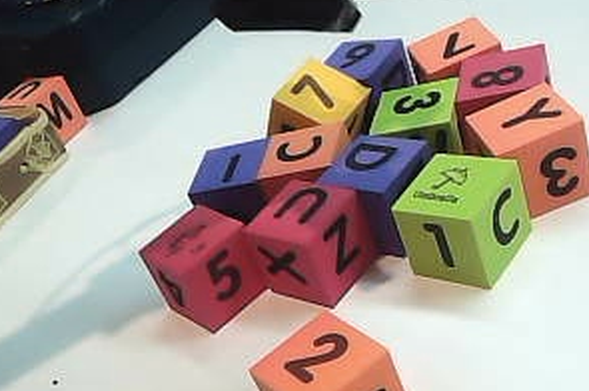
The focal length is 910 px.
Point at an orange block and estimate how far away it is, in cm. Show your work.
Position in the image: (438, 54)
Opposite edges: (418, 66), (492, 32)
Apparent span = sqrt((492 - 418)^2 + (66 - 32)^2) = 81 px
Real span ≈ 5.3 cm
Depth = focal length * real span / apparent span = 910 * 5.3 / 81 = 59.5 cm
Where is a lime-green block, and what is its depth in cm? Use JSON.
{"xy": [462, 216], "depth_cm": 47.0}
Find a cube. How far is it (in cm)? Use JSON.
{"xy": [328, 384], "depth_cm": 41.4}
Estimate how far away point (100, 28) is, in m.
0.840
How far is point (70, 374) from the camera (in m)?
0.578
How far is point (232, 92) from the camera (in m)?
0.793
